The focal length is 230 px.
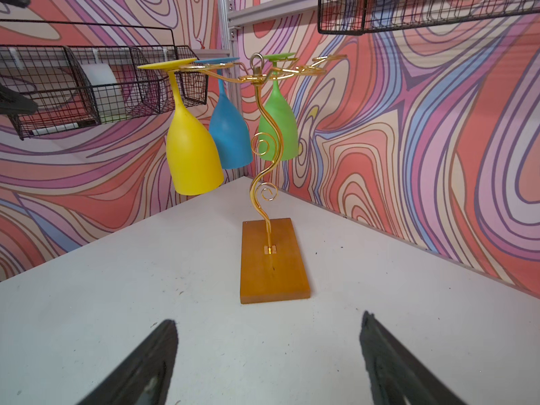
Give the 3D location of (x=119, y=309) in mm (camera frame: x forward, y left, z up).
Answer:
(388, 261, -174)

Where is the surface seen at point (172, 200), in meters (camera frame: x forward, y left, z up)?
(0.742, 0.322, 0.006)

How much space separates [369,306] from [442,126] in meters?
0.343

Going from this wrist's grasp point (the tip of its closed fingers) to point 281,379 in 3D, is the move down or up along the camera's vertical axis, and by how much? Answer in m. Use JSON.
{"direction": "down", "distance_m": 0.165}

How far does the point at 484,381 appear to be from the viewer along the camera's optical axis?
0.289 m

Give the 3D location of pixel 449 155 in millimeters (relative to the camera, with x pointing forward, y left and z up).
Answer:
(442, -343, 85)

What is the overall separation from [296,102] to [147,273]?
1.800 ft

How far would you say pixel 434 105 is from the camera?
0.434m

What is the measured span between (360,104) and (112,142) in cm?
62.2

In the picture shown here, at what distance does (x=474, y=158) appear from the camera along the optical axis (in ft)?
1.372

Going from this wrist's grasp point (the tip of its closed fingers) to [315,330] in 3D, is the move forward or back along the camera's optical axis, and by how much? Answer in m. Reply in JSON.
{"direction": "forward", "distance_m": 0.253}

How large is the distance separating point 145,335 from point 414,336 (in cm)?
40.5

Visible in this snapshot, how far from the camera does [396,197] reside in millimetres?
534

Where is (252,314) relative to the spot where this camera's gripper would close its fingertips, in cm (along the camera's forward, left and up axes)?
(28.0, 2.6, -12.2)

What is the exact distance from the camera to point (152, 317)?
374mm

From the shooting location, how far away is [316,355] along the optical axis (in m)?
0.318

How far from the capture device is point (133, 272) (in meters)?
0.459

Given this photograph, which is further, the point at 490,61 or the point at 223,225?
the point at 223,225

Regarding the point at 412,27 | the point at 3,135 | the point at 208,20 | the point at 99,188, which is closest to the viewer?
the point at 412,27

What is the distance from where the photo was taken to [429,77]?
16.75 inches

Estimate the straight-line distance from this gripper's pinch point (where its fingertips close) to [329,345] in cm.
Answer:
28.9

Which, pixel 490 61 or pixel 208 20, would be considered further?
pixel 208 20

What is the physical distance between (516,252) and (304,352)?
421 millimetres

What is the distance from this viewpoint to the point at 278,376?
298mm

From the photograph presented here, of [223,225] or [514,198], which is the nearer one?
[514,198]

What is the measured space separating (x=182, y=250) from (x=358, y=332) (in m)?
0.380

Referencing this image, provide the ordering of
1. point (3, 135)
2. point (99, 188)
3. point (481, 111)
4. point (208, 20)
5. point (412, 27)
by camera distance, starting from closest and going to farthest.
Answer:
point (412, 27) → point (481, 111) → point (3, 135) → point (99, 188) → point (208, 20)
